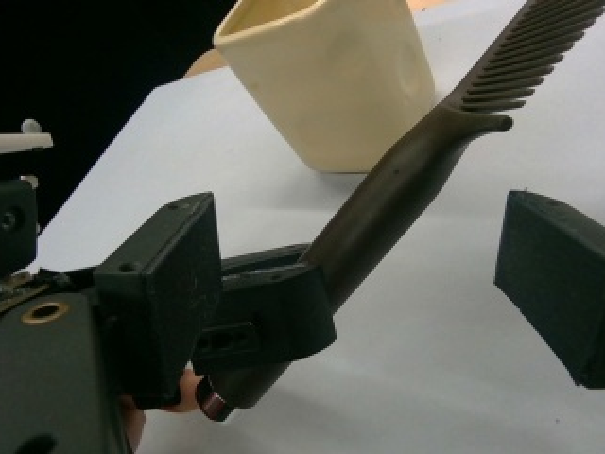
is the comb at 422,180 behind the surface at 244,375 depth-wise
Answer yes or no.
no
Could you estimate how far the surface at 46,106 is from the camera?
106.2 cm
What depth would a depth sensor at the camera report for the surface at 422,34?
32.9 cm
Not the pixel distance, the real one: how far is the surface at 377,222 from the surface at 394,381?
10.2 cm
